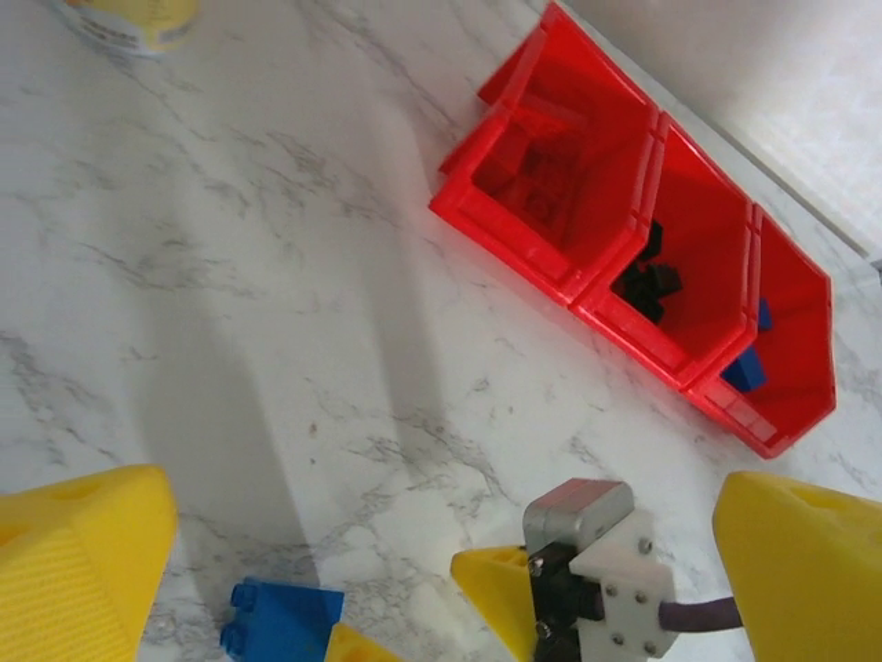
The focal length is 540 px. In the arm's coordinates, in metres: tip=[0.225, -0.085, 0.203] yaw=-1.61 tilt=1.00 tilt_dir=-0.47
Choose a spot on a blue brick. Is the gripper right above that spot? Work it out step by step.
Blue brick: pixel (283, 621)
Spot straight below the gripper: (218, 511)
Offset right in the image: about 0.026 m
Offset up in the image: about -0.044 m
Image right, in the arm's axes = (cos(yaw), sin(yaw)) = (cos(-1.61), sin(-1.61)) = (-0.039, -0.999)
Image up, in the arm's axes = (-sin(yaw), cos(yaw)) = (0.999, -0.039)
Move = offset right * image right + offset up * image up = 0.026 * (-0.039, -0.999) + (-0.044) * (0.999, -0.039) = (-0.045, -0.024) m
Goal = tip + move = (0.225, -0.085) + (-0.045, -0.024) = (0.180, -0.109) m
Length of the move = sqrt((-0.045)^2 + (-0.024)^2) = 0.051 m
Lined up (within 0.02 m)? 0.051 >= 0.02, so no
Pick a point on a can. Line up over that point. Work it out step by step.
Can: pixel (132, 26)
Spot straight below the gripper: (218, 511)
Offset right in the image: about -0.080 m
Offset up in the image: about 0.235 m
Image right, in the arm's axes = (cos(yaw), sin(yaw)) = (cos(-1.61), sin(-1.61)) = (-0.039, -0.999)
Image up, in the arm's axes = (-sin(yaw), cos(yaw)) = (0.999, -0.039)
Move = offset right * image right + offset up * image up = -0.080 * (-0.039, -0.999) + 0.235 * (0.999, -0.039) = (0.238, 0.071) m
Goal = tip + move = (0.225, -0.085) + (0.238, 0.071) = (0.463, -0.014) m
Length of the move = sqrt(0.238^2 + 0.071^2) = 0.248 m
Already lined up (within 0.02 m)? 0.248 >= 0.02, so no
